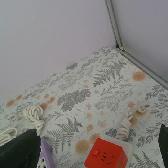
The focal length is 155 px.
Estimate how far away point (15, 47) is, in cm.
56.7
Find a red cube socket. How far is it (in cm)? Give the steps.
Pixel: (106, 157)
Opposite edges: (89, 153), (125, 153)
Size in pixels = 125 - 89 = 36 px
True size: about 6.9 cm
Depth = focal length * true size / size in pixels = 155 * 6.9 / 36 = 29.7 cm
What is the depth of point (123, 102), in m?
0.474
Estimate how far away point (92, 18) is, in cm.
63.0
